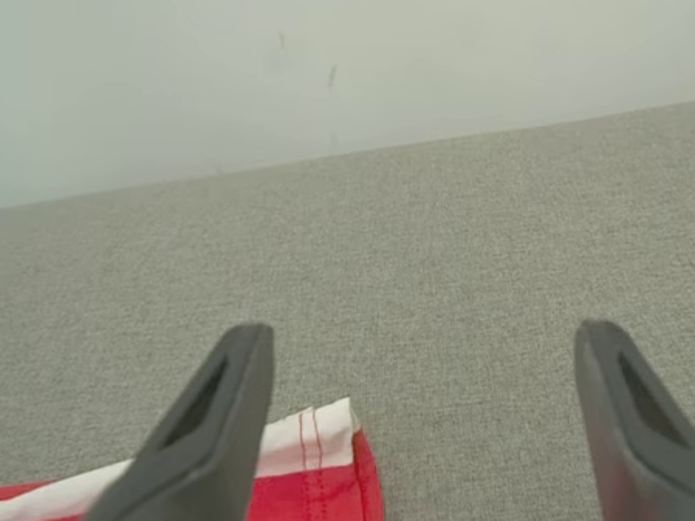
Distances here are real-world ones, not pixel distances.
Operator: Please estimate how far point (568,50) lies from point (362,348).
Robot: Looks like 38.8 cm.
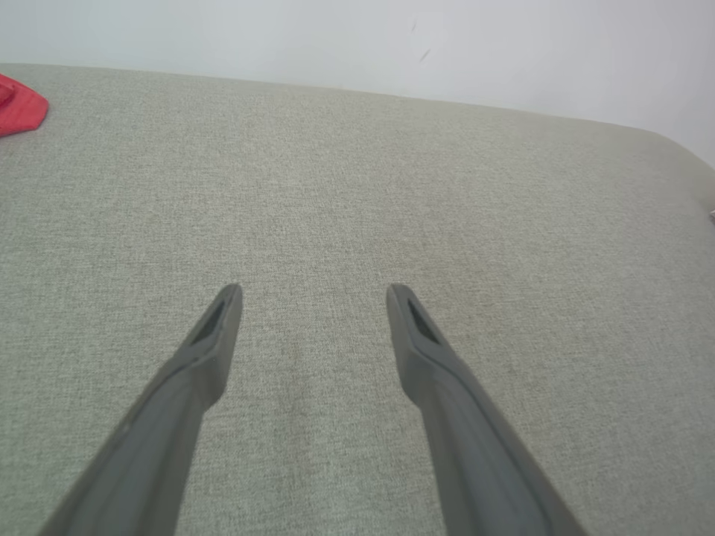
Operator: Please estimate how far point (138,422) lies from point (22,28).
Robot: Looks like 58.8 cm.
